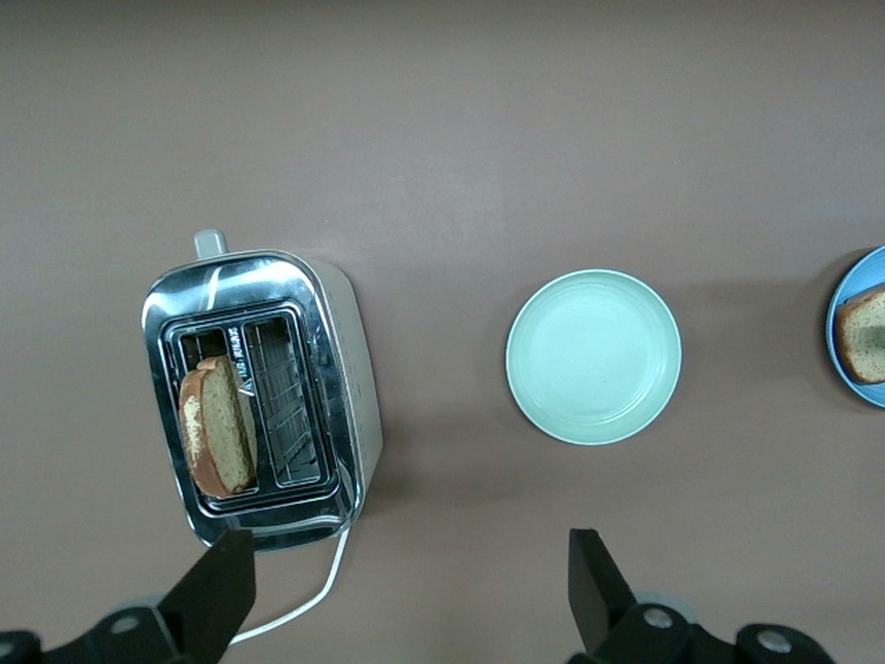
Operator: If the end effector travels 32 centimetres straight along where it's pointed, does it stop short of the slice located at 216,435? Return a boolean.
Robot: false
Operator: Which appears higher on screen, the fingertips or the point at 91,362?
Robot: the point at 91,362
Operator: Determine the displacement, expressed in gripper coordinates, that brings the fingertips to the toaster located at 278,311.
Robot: left 4.9 inches, up 2.4 inches and forward 10.6 inches
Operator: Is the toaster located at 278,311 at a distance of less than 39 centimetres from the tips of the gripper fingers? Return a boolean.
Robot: true
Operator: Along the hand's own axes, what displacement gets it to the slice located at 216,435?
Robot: left 6.4 inches, down 1.2 inches and forward 9.2 inches
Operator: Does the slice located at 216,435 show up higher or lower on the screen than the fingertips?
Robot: higher
